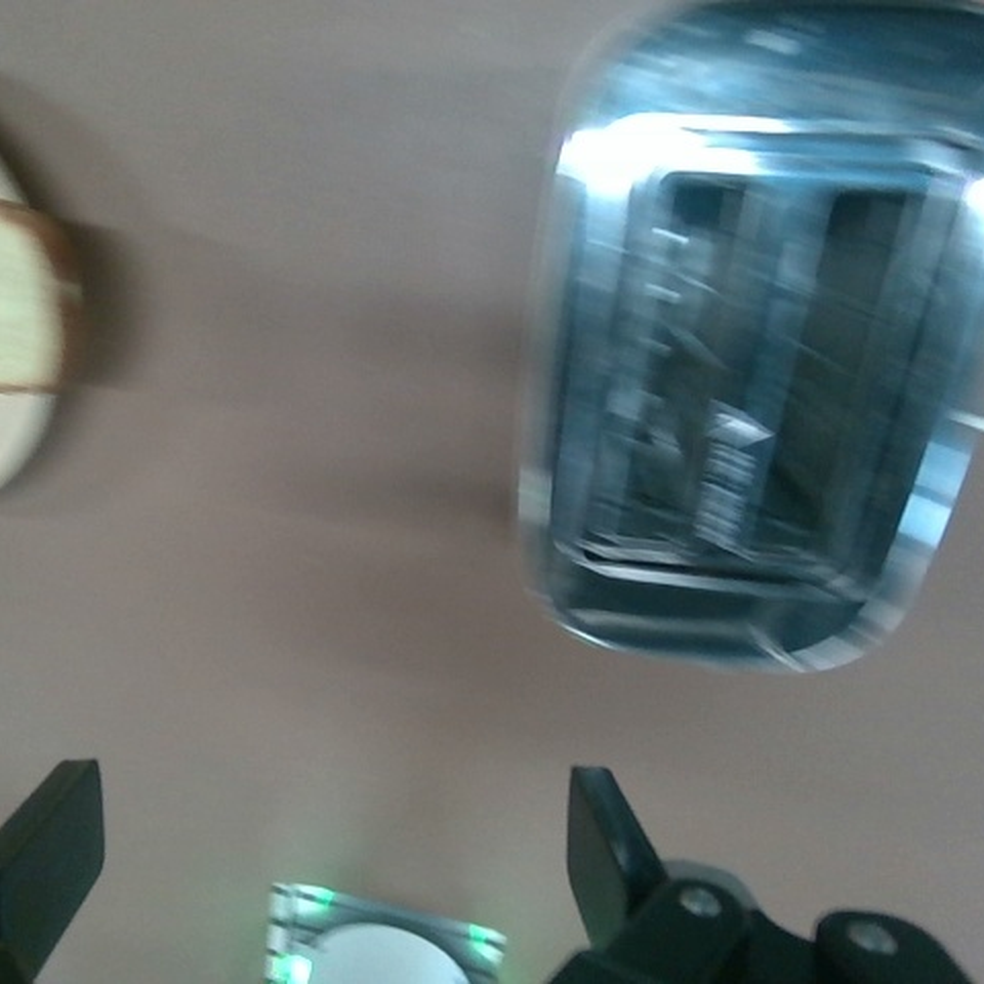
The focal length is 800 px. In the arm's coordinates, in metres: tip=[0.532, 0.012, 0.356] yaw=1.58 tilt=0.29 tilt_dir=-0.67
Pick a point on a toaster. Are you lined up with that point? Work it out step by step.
Toaster: at (759, 331)
Going straight down, the gripper lands at: (479, 399)
Gap right in the picture ~ 0.115 m
Gap up in the picture ~ 0.070 m
Picture right, in the arm's axes = (cos(yaw), sin(yaw)) = (cos(1.58), sin(1.58)) = (-0.009, 1.000)
Picture up, in the arm's axes = (-sin(yaw), cos(yaw)) = (-1.000, -0.009)
Move = gap right * picture right + gap up * picture up = 0.115 * (-0.009, 1.000) + 0.070 * (-1.000, -0.009) = (-0.071, 0.114) m
Goal = tip + move = (0.532, 0.012) + (-0.071, 0.114) = (0.461, 0.126) m
Distance to move = sqrt((-0.071)**2 + 0.114**2) = 0.134 m
Lined up (within 0.02 m)? 0.134 >= 0.02, so no
